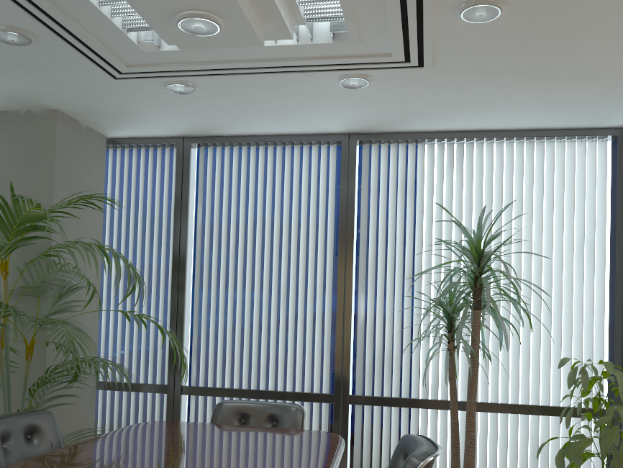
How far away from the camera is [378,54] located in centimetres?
393

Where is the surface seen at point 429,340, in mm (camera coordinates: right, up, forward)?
(1001, -909, 5344)

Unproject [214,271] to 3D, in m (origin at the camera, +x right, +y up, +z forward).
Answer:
(-0.89, -0.35, 5.78)

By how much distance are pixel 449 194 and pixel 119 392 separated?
3523 mm

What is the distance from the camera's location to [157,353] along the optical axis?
583 cm

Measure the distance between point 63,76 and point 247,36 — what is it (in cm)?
181

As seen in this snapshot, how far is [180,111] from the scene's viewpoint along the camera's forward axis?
5.14m

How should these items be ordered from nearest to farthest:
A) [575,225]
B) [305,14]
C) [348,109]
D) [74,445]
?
[74,445], [305,14], [348,109], [575,225]

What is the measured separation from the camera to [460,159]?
551 centimetres

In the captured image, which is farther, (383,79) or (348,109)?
(348,109)

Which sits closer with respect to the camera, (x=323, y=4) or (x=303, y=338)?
(x=323, y=4)

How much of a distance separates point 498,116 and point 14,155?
3863 mm

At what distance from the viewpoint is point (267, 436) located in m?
3.60

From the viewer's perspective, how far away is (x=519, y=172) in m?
5.41

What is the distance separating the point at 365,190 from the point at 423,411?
197 centimetres

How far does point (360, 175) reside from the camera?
18.7 ft

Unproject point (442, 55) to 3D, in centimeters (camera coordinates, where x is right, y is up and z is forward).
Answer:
(78, 106, 391)

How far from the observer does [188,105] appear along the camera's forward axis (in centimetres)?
499

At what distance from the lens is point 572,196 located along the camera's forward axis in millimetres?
5301

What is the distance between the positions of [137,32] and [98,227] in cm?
249

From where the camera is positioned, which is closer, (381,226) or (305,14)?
(305,14)

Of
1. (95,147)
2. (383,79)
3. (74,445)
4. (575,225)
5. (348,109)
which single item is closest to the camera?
(74,445)

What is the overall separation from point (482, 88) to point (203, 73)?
6.18 ft
